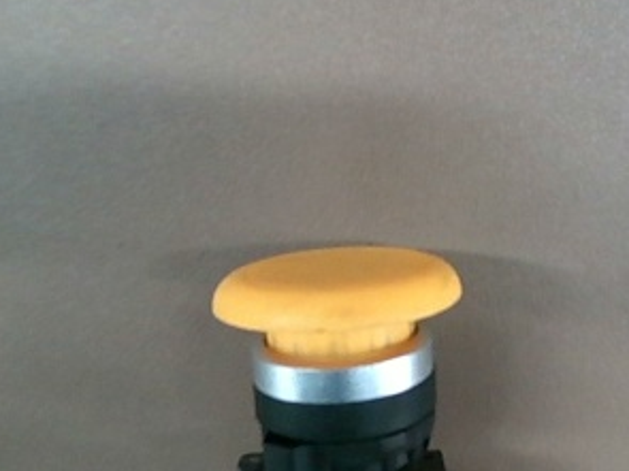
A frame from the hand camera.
What's the depth to the yellow-capped button at column 340, row 352? A rough figure will do.
About 12 cm
What's the depth to the surface at column 617, row 444? A rough figure will do.
About 15 cm
What's the depth to the surface at column 28, row 82? A rough figure will do.
About 16 cm
What's the depth to the surface at column 621, row 118? A rough figure will do.
About 14 cm
What's the depth to the surface at column 401, row 37? A rough figure will do.
About 15 cm
What's the depth to the surface at column 148, row 203? A rough figure will do.
About 16 cm
Kindly provide the distance between the yellow-capped button at column 340, row 352 and the surface at column 28, row 82. A rough figure will do.
About 8 cm
How far into the scene is the surface at column 506, row 380, counting from the camera? A rough figure will do.
About 15 cm
